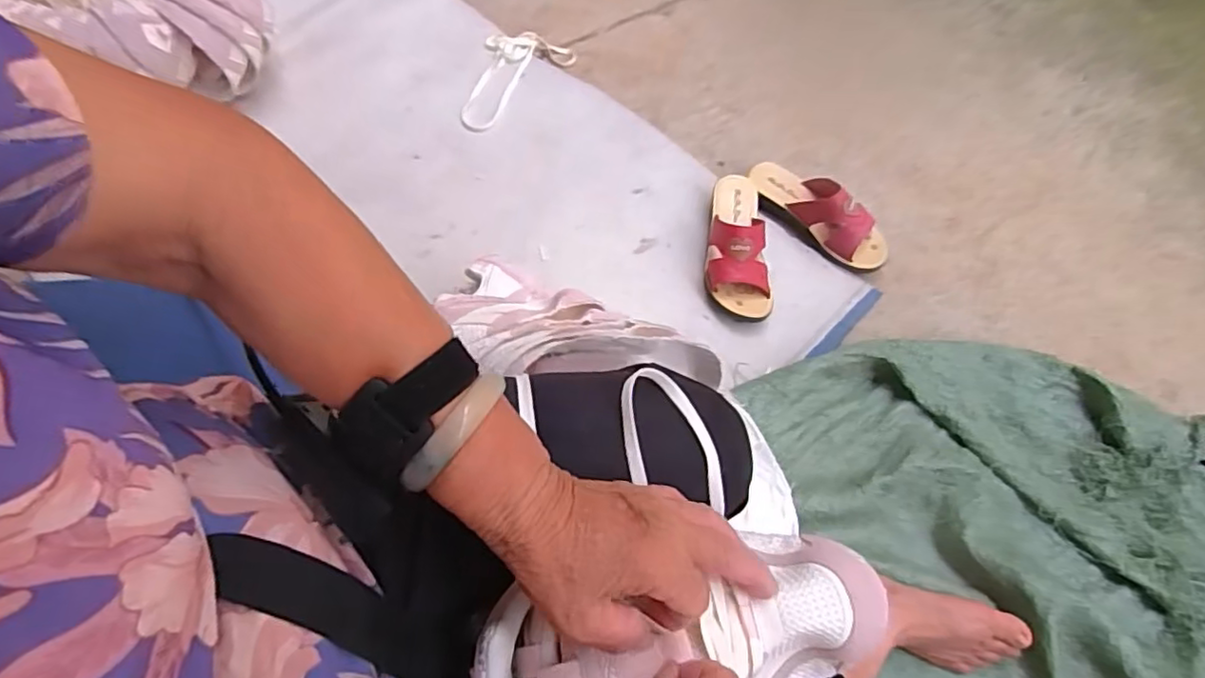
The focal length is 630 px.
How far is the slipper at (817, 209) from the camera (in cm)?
90.0
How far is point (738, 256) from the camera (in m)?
0.831
